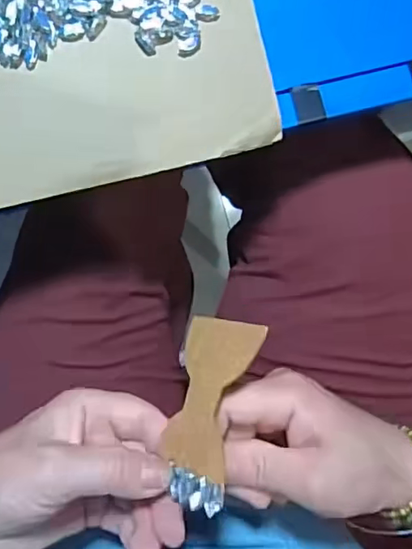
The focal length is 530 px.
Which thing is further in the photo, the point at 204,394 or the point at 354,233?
the point at 354,233

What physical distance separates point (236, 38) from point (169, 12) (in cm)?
3.9

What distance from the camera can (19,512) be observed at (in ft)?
0.798

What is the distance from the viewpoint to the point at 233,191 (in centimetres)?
44.8

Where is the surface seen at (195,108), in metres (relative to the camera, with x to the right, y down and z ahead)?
(-0.005, -0.092, 0.283)

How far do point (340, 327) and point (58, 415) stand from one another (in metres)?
0.211

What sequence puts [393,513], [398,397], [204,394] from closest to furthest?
1. [204,394]
2. [393,513]
3. [398,397]

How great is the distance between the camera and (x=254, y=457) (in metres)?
0.277

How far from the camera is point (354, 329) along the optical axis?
39.3 centimetres

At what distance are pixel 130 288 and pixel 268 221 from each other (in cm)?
11.4

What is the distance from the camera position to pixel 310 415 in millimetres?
279

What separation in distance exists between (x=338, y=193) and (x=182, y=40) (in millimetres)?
168

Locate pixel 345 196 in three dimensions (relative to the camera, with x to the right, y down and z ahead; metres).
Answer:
(0.100, -0.058, 0.388)

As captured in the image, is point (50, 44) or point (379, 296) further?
point (379, 296)

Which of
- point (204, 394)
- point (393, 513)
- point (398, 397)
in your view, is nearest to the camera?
point (204, 394)

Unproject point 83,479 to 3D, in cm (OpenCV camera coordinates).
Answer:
(-5.5, 9.0, 24.7)

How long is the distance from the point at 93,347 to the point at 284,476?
0.178 m

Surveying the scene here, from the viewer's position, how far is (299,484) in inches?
10.67

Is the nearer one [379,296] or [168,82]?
[168,82]

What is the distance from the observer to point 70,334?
15.43 inches

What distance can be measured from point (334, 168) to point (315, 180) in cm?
1.6

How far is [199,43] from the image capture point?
27.9cm

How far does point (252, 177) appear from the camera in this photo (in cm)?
41.3
